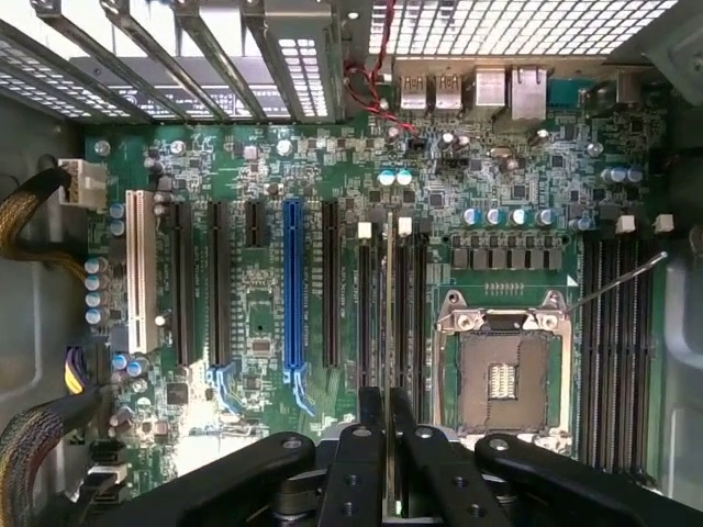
Query: distance the motherboard near 264,318 and the surface at 491,253
[cm]
Result: 13.0
Query: distance the CPU socket near 502,379 and the surface at 181,426
[cm]
Result: 18.2
Query: distance the surface at 219,248 and the surface at 420,134
[cm]
Result: 12.4
Query: distance the surface at 669,107 and the surface at 33,82
[cm]
Result: 31.2
